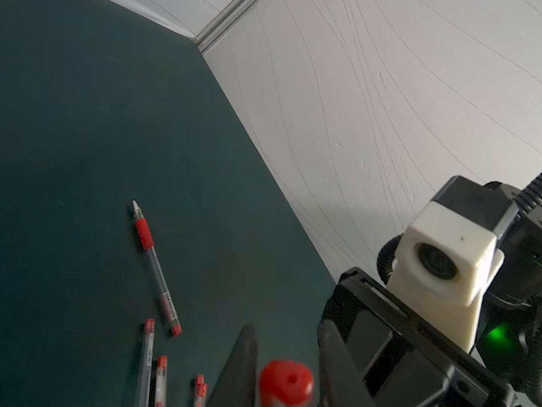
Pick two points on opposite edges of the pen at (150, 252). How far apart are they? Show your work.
Real span ≈ 13.5 cm
Endpoints: (133, 200), (177, 334)
Span in pixels = sqrt((177 - 133)^2 + (334 - 200)^2) = 141 px
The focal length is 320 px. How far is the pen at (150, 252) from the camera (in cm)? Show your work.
Depth = focal length * real span / span in pixels = 320 * 13.5 / 141 = 30.6 cm
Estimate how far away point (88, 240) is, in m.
0.282
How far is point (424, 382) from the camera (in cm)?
15.9
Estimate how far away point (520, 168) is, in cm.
62.0
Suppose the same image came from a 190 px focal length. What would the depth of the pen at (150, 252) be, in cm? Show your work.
Depth = focal length * real span / span in pixels = 190 * 13.5 / 141 = 18.2 cm
